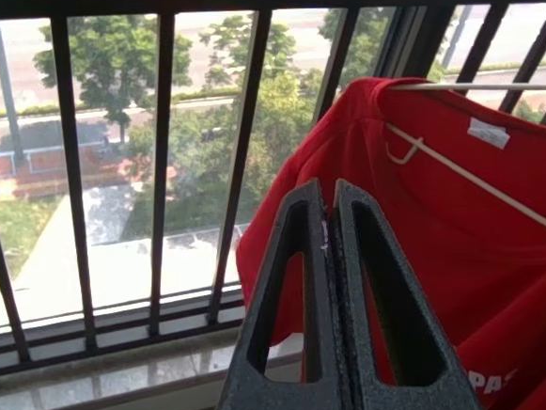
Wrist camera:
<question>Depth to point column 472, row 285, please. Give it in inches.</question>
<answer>16.2 inches.</answer>
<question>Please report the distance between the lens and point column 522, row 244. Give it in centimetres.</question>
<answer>Depth: 39.4 centimetres.</answer>
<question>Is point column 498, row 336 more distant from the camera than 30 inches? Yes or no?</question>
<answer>No.</answer>
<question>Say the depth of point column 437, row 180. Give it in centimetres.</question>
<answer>Approximately 41.0 centimetres.</answer>
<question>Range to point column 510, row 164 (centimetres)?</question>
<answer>Depth: 38.9 centimetres.</answer>
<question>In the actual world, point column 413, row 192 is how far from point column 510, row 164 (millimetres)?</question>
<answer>About 65 millimetres apart.</answer>
